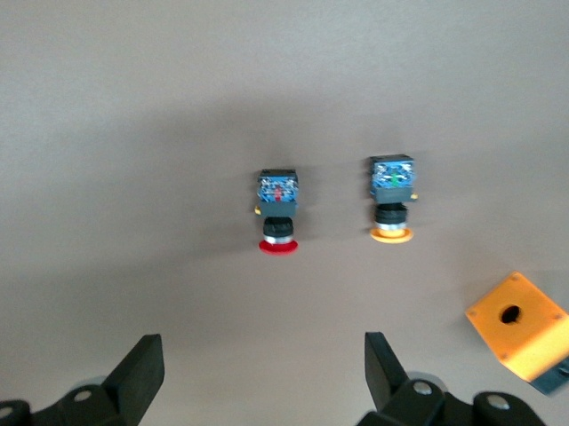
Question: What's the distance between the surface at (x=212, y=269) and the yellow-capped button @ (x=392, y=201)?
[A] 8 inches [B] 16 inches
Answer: [A] 8 inches

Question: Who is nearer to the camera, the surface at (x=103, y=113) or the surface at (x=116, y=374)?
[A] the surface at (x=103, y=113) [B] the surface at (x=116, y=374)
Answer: [B] the surface at (x=116, y=374)

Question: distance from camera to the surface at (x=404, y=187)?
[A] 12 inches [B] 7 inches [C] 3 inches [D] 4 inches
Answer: [A] 12 inches

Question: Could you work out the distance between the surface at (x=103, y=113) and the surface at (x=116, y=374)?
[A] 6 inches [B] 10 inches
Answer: [B] 10 inches

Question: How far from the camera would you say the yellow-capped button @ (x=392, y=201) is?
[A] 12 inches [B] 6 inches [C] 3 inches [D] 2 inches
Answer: [A] 12 inches

